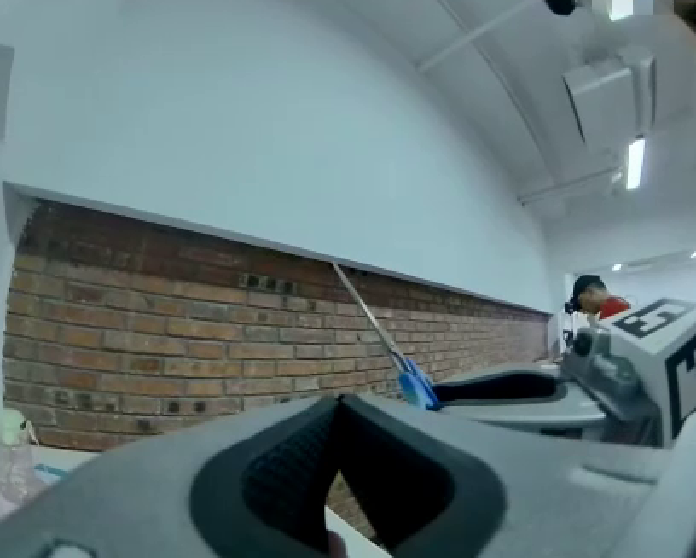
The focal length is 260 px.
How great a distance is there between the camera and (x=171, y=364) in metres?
0.649

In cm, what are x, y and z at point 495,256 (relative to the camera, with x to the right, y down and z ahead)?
(121.6, -18.0, 195.8)

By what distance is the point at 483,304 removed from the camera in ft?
6.597

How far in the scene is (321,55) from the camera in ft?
3.273

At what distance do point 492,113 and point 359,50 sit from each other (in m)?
1.632

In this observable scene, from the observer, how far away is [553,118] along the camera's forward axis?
210.1 cm

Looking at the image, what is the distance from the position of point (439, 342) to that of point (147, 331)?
1.462m

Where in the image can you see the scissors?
(384, 337)

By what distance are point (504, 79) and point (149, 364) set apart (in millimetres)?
2871

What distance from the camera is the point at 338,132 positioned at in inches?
39.23

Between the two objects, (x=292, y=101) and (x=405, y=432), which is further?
(x=292, y=101)

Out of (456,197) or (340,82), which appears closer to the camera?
(340,82)

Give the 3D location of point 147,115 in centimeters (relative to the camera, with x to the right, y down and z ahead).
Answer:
(-56.1, -46.1, 53.5)

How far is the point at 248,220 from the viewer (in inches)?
28.09

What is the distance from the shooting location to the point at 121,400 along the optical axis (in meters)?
0.542

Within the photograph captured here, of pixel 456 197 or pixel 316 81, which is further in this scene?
pixel 456 197

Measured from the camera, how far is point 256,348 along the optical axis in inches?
32.47

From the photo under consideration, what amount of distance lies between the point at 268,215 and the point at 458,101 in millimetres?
2303
